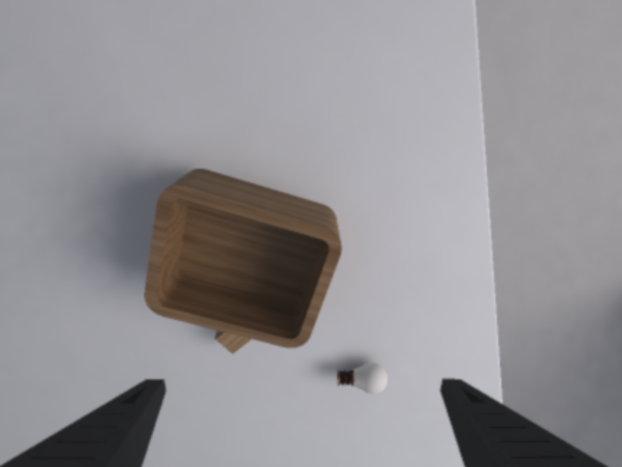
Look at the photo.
(1) how far away is the bin located at (241, 258) from the surface at (434, 239)
Report lengths in centimetres.
Solution: 15.0 cm.
(2) Judging from the image, how far is the surface at (203, 48) from the bulb located at (364, 378)? Report lengths in centimetres.
Solution: 27.3 cm.
(3) How far is the bin located at (241, 258) from me, looking through this camera? Report lengths in centimetres.
Solution: 30.3 cm.
(4) Of the two, the cube located at (231, 340) and the surface at (64, 55), which one is farther back?
Solution: The cube located at (231, 340).
(5) What is the distance between the camera and the bulb located at (364, 378)? Report lengths in centimetres.
Solution: 32.2 cm.
(6) Work out how far the surface at (314, 301) is from the cube located at (231, 340). Report lengths in centimetres.
Solution: 9.2 cm.
